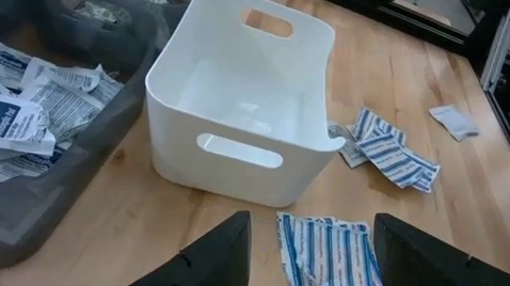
**In gripper coordinates, how is the grey bin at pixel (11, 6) offset from the fingertips? Reply in plain English.**
0.229 meters left, 0.082 meters up and 0.204 meters forward.

